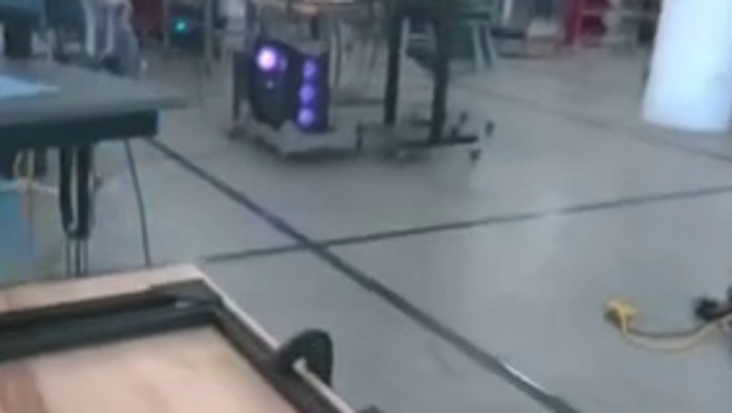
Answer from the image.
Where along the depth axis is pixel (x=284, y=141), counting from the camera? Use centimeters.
Around 486.1 centimeters
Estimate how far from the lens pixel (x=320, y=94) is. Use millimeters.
Around 4828 millimeters
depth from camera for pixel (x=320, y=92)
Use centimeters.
Around 482.2 centimeters
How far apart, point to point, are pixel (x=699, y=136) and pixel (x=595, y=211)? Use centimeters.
Around 182.6 centimeters
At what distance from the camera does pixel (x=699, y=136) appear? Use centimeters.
Around 581.4 centimeters
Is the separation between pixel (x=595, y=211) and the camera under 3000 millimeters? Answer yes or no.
No
